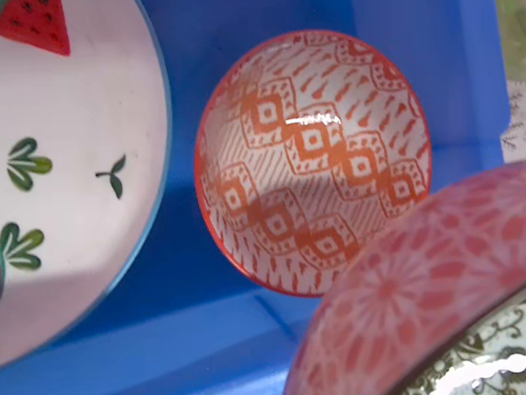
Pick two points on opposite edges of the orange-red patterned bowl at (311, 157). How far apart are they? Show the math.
True size ≈ 11.5 cm
Opposite edges: (215, 239), (396, 68)
Apparent size = √((396 − 215)² + (239 − 68)²) = 249 px
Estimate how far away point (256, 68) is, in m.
0.231
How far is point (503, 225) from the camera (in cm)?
6.9
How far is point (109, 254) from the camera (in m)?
0.224
